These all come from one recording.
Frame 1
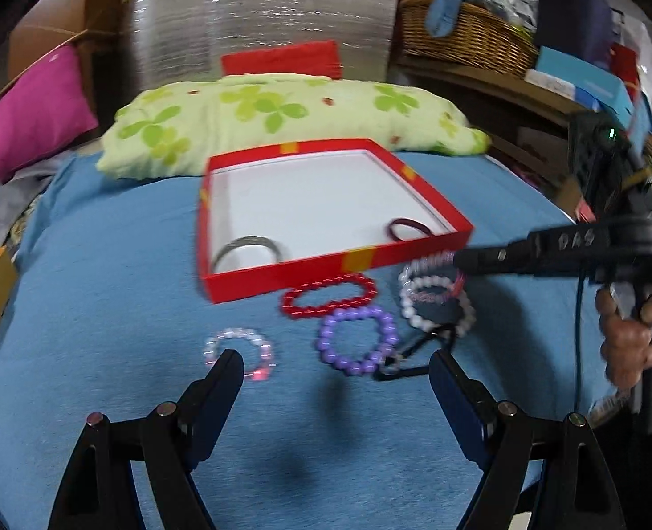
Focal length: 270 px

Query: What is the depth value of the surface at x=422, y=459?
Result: 130 millimetres
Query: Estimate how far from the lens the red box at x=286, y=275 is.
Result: 213 millimetres
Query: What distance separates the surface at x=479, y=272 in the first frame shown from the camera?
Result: 171 millimetres
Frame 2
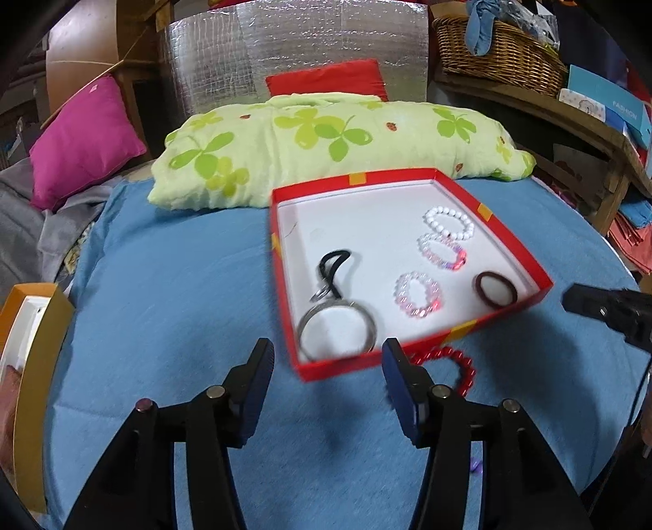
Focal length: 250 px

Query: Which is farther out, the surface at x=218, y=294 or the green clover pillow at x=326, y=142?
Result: the green clover pillow at x=326, y=142
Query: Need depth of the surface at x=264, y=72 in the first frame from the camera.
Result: 740 millimetres
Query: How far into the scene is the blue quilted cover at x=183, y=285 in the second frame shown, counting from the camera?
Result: 257 millimetres
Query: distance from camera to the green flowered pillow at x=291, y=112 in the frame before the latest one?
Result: 404 millimetres
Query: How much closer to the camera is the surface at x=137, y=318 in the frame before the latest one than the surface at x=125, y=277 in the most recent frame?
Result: 90 millimetres
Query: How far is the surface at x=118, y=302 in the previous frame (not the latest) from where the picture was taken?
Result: 200 millimetres
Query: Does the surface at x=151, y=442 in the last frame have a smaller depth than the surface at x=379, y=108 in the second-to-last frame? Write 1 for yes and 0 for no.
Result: 1
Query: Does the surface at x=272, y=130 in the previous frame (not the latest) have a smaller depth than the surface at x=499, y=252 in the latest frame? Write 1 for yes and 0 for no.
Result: 0
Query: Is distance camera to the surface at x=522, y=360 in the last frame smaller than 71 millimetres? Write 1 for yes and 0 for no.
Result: 0
